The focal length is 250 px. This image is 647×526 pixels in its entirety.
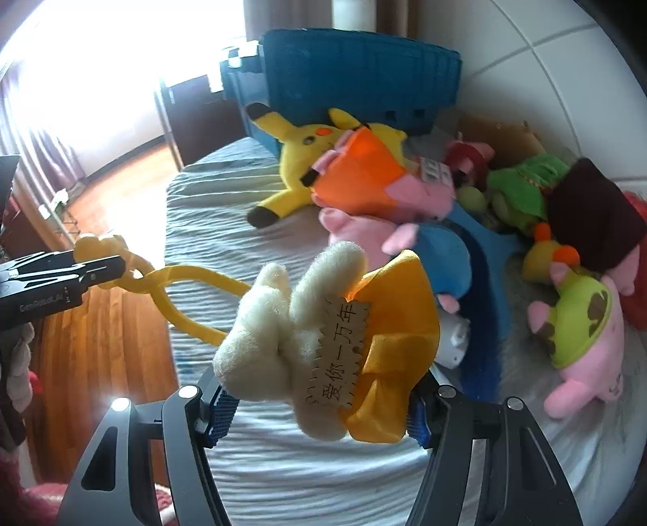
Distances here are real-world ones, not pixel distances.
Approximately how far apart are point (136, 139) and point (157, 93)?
2.511 meters

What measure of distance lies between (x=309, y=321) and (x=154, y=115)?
427.5cm

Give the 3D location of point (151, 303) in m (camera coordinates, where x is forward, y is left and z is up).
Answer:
(1.183, 0.944, -0.159)

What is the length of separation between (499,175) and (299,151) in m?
0.369

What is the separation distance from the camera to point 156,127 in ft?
8.961

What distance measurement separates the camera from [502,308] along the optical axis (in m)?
0.268

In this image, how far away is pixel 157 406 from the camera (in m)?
0.064

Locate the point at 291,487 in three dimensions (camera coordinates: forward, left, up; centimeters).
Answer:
(17.8, 2.6, -20.9)

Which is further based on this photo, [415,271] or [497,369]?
[497,369]

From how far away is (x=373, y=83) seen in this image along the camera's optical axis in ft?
1.269

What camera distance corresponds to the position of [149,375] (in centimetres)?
93.1

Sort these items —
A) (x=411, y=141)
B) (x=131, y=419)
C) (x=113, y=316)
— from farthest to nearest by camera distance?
(x=113, y=316)
(x=411, y=141)
(x=131, y=419)

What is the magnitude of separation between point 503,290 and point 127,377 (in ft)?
4.824

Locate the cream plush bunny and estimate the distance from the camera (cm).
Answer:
(275,344), 7.6 cm

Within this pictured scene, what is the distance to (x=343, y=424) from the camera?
0.074 meters

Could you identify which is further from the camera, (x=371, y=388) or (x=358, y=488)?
(x=358, y=488)

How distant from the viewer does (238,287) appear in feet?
0.546

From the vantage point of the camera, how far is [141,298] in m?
1.201
